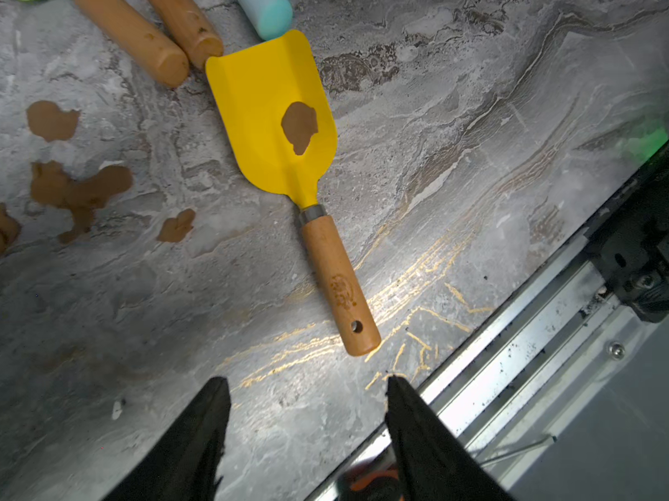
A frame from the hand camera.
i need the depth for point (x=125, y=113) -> roughly 17.2 centimetres
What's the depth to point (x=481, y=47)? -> roughly 22.0 centimetres
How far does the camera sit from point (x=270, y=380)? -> roughly 18.9 centimetres
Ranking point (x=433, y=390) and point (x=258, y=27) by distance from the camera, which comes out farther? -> point (x=433, y=390)
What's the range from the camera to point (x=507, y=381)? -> roughly 22.1 centimetres
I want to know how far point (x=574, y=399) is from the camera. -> roughly 22.9 centimetres
